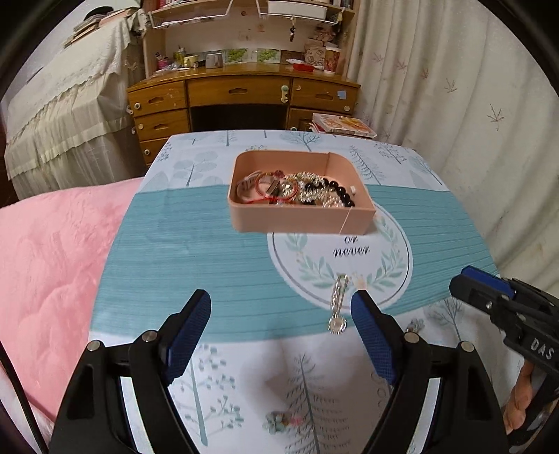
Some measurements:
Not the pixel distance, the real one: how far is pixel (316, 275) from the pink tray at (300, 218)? 68 millimeters
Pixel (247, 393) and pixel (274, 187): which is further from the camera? Pixel (274, 187)
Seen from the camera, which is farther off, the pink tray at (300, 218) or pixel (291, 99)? Pixel (291, 99)
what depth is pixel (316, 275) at 236 millimeters
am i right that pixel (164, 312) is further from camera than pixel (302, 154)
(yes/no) No
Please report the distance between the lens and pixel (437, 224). 309 millimeters
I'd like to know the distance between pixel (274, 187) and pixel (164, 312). 206 millimeters
